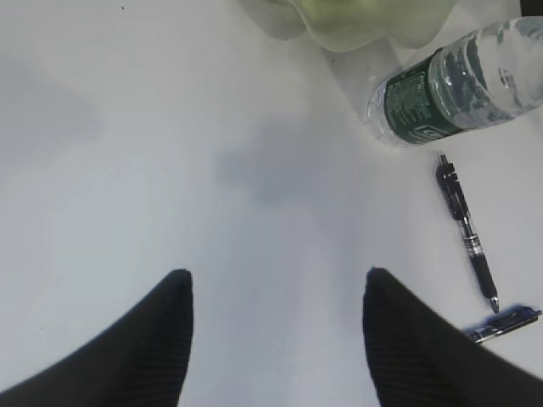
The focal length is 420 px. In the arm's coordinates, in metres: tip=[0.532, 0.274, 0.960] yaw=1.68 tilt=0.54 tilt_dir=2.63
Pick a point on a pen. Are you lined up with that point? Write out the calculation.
Pen: pixel (447, 178)
Where the gripper would land: (189, 250)
Gap right in the image ≈ 0.219 m
Gap up in the image ≈ 0.059 m
Image right, in the arm's axes = (cos(yaw), sin(yaw)) = (cos(1.68), sin(1.68)) = (-0.109, 0.994)
Image up, in the arm's axes = (-sin(yaw), cos(yaw)) = (-0.994, -0.109)
Move = gap right · image right + gap up · image up = 0.219 · (-0.109, 0.994) + 0.059 · (-0.994, -0.109) = (-0.083, 0.211) m
Target = tip + move = (0.532, 0.274) + (-0.083, 0.211) = (0.449, 0.485) m
Length of the move = √((-0.083)² + 0.211²) = 0.227 m
Lined up (within 0.02 m)? 0.227 ≥ 0.02, so no
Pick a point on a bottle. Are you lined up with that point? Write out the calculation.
Bottle: pixel (481, 80)
Where the gripper would land: (189, 250)
Gap right in the image ≈ 0.152 m
Gap up in the image ≈ 0.104 m
Image right, in the arm's axes = (cos(yaw), sin(yaw)) = (cos(1.68), sin(1.68)) = (-0.109, 0.994)
Image up, in the arm's axes = (-sin(yaw), cos(yaw)) = (-0.994, -0.109)
Move = gap right · image right + gap up · image up = 0.152 · (-0.109, 0.994) + 0.104 · (-0.994, -0.109) = (-0.120, 0.140) m
Target = tip + move = (0.532, 0.274) + (-0.120, 0.140) = (0.412, 0.414) m
Length of the move = √((-0.120)² + 0.140²) = 0.184 m
Lined up (within 0.02 m)? 0.184 ≥ 0.02, so no
